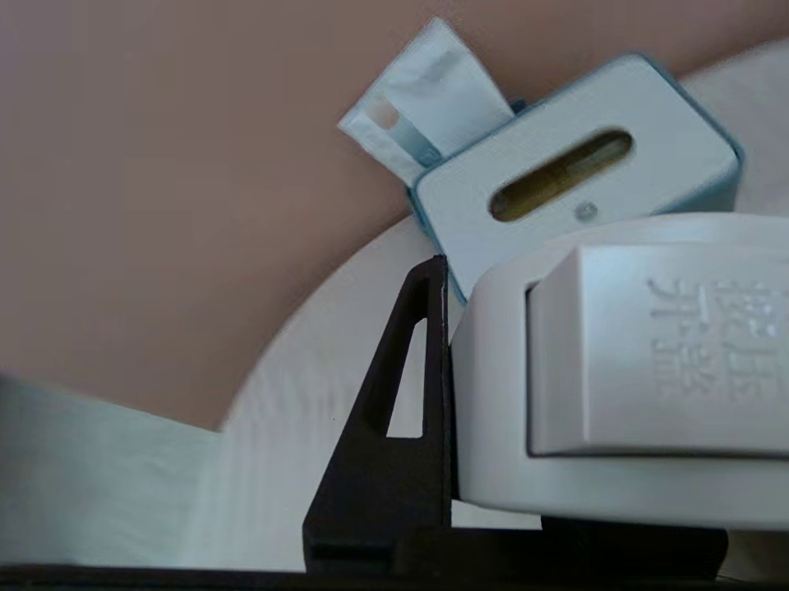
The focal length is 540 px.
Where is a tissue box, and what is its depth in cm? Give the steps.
Location: (616, 153)
Endpoints: (419, 220), (714, 120)
Span in pixels = sqrt((714 - 419)^2 + (220 - 120)^2) = 311 px
Physical span ≈ 18.3 cm
Distance from the camera = focal length * physical span / span in pixels = 540 * 18.3 / 311 = 31.8 cm
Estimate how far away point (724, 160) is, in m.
0.29
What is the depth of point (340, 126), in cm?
38.4
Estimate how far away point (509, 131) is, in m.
0.36
